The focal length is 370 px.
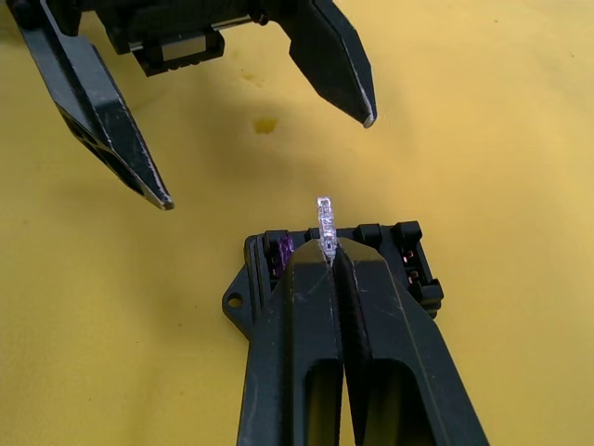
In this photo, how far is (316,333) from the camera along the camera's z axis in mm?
62

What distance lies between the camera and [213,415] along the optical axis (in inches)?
4.59

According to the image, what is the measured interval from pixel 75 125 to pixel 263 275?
7.5cm

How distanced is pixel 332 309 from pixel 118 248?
0.336 ft

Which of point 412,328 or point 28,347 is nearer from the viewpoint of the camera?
point 412,328

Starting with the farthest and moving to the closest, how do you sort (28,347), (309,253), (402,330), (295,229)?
(295,229)
(28,347)
(309,253)
(402,330)

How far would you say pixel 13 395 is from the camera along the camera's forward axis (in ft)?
0.360

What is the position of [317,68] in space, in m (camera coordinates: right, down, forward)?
(0.007, -0.061, 0.147)

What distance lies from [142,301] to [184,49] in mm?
97

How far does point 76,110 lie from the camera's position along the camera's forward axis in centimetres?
9.9

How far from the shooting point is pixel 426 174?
0.183m

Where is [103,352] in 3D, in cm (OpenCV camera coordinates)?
(-6.5, 4.3, 11.9)

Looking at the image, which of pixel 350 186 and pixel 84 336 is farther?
pixel 350 186

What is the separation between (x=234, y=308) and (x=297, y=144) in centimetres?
8.5

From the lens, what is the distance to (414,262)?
0.146m

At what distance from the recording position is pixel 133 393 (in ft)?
0.379

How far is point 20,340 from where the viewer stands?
0.383 ft

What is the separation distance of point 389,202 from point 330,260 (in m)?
0.091

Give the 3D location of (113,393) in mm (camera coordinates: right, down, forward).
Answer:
(-59, 54, 114)

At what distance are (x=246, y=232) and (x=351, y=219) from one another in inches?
1.84

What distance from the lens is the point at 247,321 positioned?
0.131 m

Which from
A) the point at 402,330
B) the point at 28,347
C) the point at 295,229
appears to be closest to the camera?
the point at 402,330

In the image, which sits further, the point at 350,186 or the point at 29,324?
the point at 350,186
